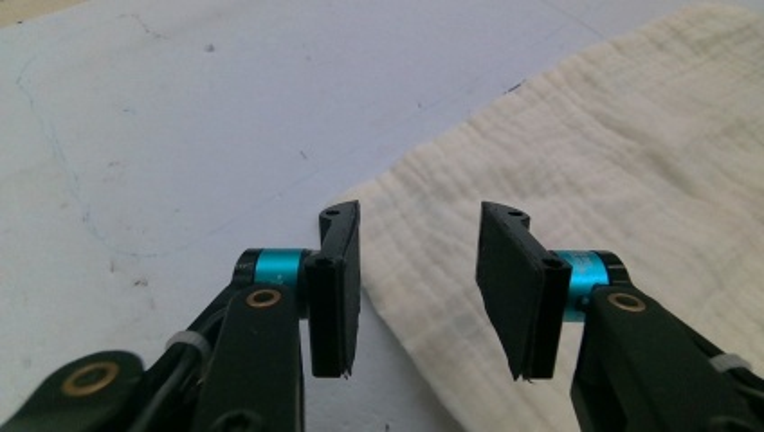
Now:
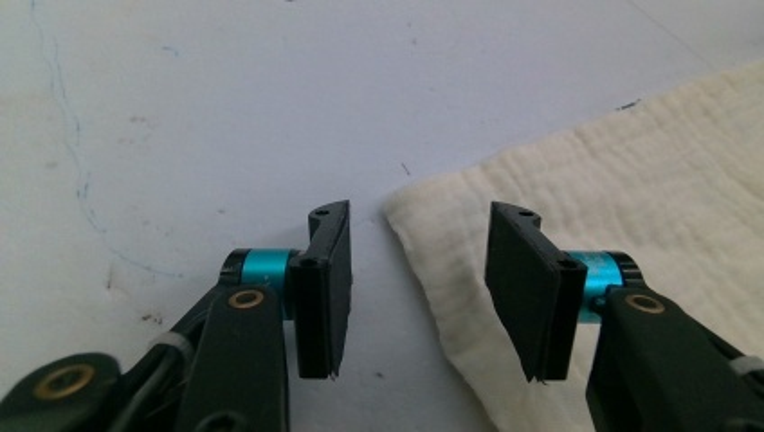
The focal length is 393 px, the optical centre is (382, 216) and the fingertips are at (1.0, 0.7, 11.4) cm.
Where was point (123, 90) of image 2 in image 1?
[101, 146]
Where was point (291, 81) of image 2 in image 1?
[219, 114]
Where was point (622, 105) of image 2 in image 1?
[509, 88]
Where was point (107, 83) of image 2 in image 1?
[89, 144]
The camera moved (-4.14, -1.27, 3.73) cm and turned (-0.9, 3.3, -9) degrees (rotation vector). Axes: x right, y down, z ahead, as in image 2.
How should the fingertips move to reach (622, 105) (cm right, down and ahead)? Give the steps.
In image 1: (509, 88)
Lens distortion: small
Corrected for the turn = (509, 88) rotated by (0.9, -3.3, 9) degrees = (504, 103)
Parallax in x = 504 - 622 = -118 px
Pixels from centre = 504 - 382 = 122 px
Depth = (focal length · move right - pixels from centre · move ahead) / parallax = (393 · (-4.14) - 122 · 3.73) / (-118) = (-1627.02 - 455.06) / (-118) = -2082.08 / (-118) = 17.6 cm
Right of the camera ≈ 10.9 cm
Down from the camera ≈ -5.0 cm
Offset = (right, down, depth) - fingertips = (10.9, -5.0, 17.6) - (1.0, 0.7, 11.4) = (9.9, -5.7, 6.2) cm
Is that point where the fingertips would close? no
